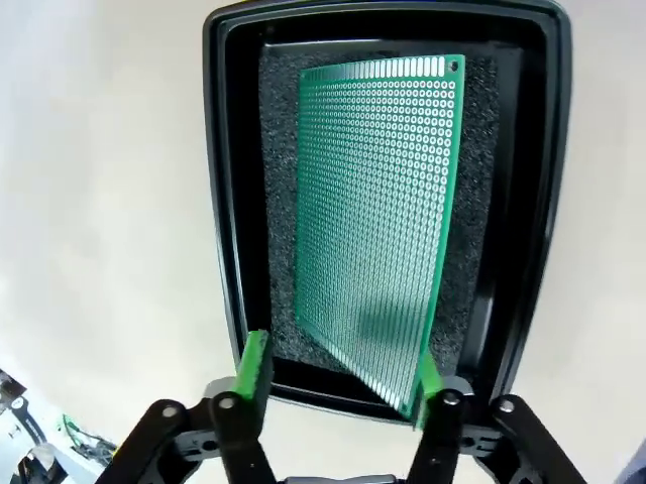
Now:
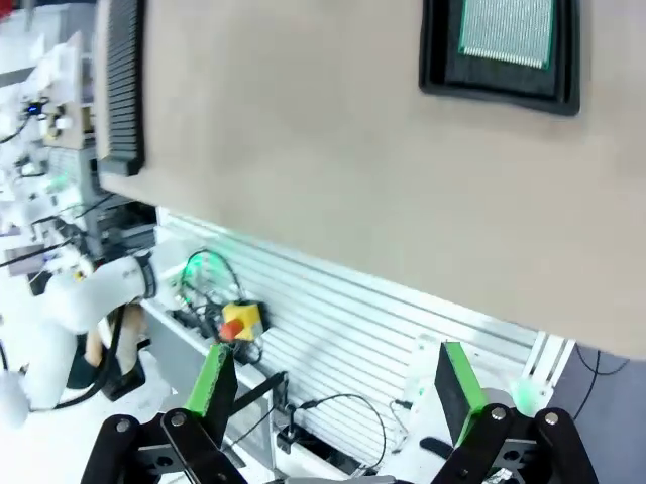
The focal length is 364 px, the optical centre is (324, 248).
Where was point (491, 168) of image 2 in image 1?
[363, 442]
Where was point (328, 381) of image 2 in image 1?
out of view
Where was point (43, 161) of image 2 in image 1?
out of view
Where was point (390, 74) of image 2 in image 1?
[196, 324]
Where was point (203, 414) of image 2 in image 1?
on the gripper
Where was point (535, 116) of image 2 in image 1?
hidden
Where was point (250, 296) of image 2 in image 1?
hidden
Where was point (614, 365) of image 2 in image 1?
hidden
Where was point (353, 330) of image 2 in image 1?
hidden
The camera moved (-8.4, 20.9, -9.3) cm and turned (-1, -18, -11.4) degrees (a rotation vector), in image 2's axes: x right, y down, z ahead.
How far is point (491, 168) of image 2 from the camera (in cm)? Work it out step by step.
In image 1: (363, 442)
Lens distortion: too large to triangulate
Depth by eye ≈ 30.1 cm
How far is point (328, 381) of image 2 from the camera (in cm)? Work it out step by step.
In image 1: out of view, so can't triangulate
Depth by eye ≈ 75.5 cm
